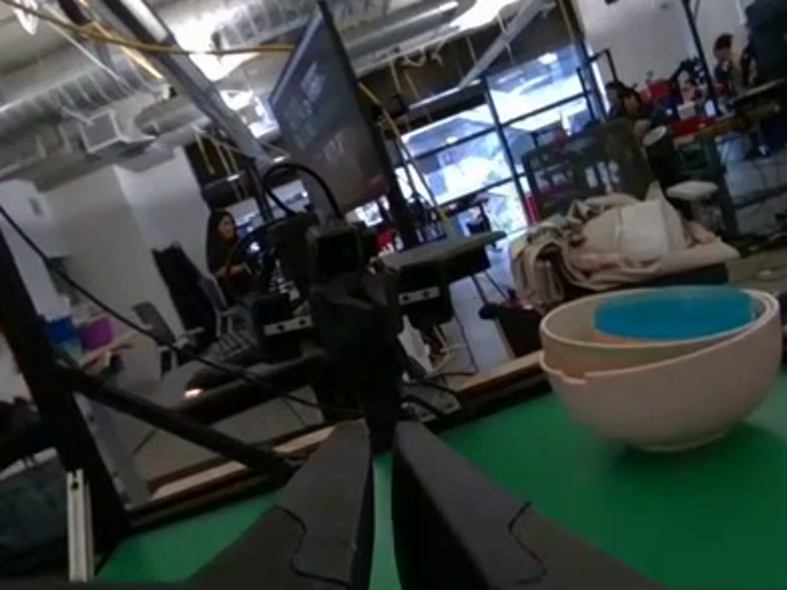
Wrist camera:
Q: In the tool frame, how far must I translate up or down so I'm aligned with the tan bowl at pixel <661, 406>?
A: Down: 6.3 inches.
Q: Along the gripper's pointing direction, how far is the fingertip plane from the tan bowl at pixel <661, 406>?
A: Approx. 13.2 inches.
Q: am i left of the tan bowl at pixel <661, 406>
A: Yes.
